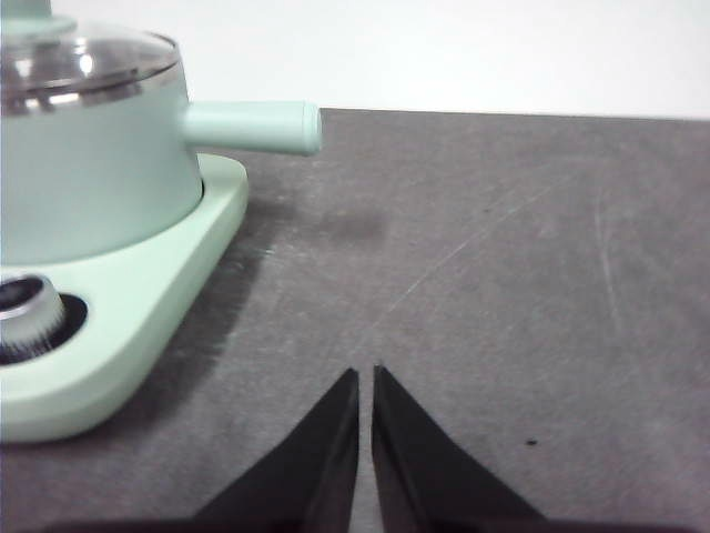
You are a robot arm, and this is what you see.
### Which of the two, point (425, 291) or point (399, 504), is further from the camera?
point (425, 291)

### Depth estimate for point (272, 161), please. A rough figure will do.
54 centimeters

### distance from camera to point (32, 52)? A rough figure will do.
25 centimeters

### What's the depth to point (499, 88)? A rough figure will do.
66 centimeters

